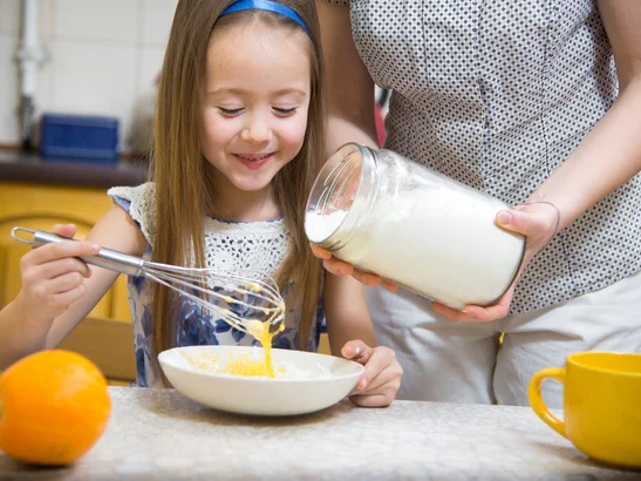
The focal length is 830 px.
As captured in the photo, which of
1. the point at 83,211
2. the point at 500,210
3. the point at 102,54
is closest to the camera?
the point at 500,210

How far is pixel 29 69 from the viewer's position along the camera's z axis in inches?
88.8

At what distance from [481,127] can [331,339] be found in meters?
0.34

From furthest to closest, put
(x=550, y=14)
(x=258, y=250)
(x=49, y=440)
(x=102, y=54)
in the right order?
(x=102, y=54)
(x=258, y=250)
(x=550, y=14)
(x=49, y=440)

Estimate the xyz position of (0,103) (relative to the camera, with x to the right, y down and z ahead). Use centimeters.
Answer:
(-88, -38, 229)

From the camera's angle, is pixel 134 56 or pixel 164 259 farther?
pixel 134 56

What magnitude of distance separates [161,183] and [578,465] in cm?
63

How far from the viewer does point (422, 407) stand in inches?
30.8

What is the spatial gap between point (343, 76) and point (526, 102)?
26 cm

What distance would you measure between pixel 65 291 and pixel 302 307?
1.26 ft

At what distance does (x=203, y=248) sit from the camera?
3.51 feet

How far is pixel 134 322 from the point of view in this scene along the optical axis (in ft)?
3.73

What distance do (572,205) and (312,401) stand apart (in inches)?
14.3

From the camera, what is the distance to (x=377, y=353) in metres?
0.88

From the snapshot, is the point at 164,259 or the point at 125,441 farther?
the point at 164,259

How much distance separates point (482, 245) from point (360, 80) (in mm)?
464

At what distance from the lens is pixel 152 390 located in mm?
781

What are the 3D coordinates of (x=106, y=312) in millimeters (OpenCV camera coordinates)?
(-478, 161, 1853)

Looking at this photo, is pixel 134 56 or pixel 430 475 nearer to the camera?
pixel 430 475

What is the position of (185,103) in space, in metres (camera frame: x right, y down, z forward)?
(-0.16, -0.16, 0.99)

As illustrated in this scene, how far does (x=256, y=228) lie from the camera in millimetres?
1123

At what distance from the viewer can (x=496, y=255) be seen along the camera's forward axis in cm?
74

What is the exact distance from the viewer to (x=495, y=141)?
3.27ft
